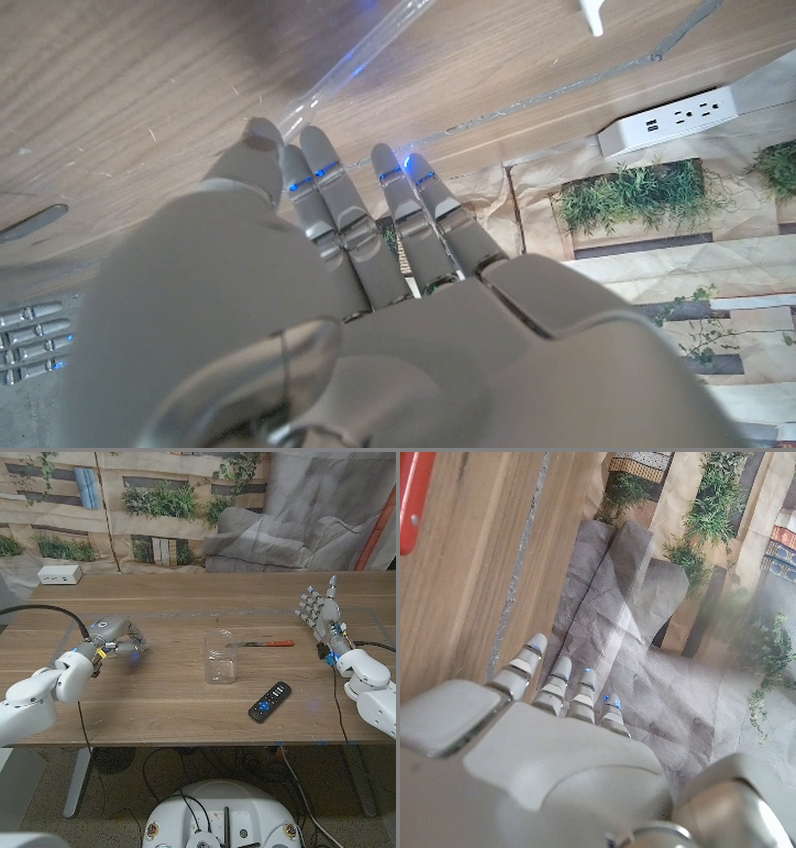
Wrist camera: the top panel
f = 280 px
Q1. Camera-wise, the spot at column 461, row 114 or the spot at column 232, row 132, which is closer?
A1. the spot at column 232, row 132

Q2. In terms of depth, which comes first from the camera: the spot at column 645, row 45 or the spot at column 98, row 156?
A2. the spot at column 98, row 156

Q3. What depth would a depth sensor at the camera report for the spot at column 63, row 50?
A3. 0.108 m

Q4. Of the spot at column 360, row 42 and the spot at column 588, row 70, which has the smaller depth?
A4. the spot at column 360, row 42

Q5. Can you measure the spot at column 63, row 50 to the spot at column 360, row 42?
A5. 0.119 m

